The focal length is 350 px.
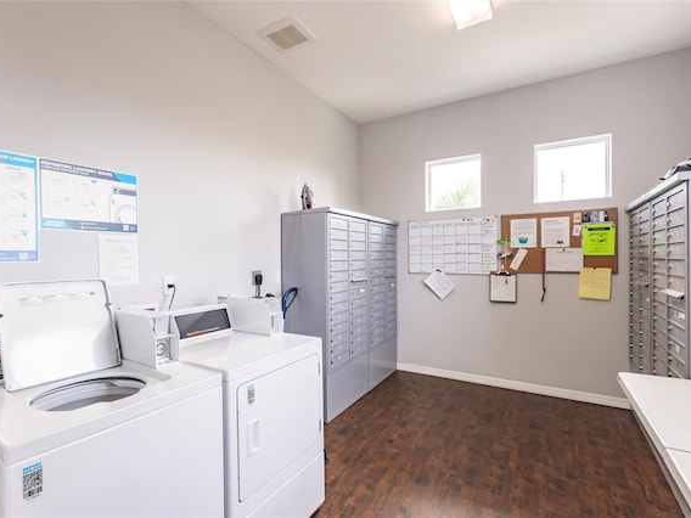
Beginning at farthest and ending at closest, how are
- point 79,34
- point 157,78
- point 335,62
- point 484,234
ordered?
point 484,234, point 335,62, point 157,78, point 79,34

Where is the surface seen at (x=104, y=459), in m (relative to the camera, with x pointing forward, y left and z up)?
(1.02, 0.72, -0.59)

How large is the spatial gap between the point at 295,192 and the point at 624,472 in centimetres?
312

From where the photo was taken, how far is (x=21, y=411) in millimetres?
1067

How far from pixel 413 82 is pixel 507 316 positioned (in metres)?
2.48

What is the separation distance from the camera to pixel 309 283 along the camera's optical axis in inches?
116

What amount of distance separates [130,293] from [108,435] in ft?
3.59

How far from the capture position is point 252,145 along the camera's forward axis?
2.80 metres

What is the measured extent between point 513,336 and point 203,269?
9.82 feet

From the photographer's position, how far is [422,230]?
4.00 meters

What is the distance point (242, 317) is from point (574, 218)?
3.04 metres

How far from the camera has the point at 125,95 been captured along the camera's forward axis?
6.35 feet

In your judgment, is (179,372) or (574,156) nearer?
(179,372)

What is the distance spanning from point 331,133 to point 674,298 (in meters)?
3.15

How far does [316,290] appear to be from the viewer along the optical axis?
2894mm

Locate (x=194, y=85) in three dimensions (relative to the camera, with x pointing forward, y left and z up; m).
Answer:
(2.32, 1.01, 1.15)

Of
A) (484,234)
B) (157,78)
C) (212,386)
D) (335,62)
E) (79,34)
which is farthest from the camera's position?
(484,234)

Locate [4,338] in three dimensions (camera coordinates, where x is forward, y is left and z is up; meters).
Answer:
(1.29, 1.29, -0.30)

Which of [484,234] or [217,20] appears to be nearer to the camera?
[217,20]

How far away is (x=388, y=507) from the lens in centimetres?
190

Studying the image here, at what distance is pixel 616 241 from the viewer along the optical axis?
315 centimetres

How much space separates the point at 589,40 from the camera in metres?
2.78

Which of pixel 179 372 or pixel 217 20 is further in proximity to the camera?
pixel 217 20
